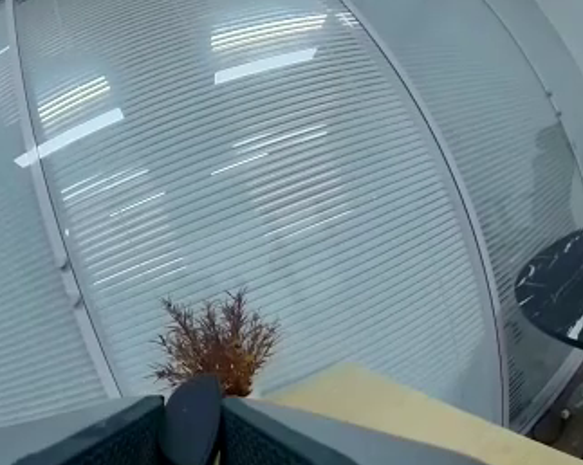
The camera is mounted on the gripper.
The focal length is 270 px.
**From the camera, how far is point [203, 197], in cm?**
The depth is 61.9 cm.

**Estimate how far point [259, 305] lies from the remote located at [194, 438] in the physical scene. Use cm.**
My estimate is 54.6 cm.

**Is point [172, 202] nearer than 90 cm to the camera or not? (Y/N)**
Y

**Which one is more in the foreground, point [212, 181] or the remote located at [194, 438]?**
The remote located at [194, 438], it seems.

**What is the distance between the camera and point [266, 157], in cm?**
Its depth is about 67.8 cm.

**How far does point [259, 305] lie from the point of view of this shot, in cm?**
Point [259, 305] sits about 61.6 cm away.

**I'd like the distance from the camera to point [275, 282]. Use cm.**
Roughly 63.5 cm.

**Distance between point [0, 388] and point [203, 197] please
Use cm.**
It's about 76.5 cm.

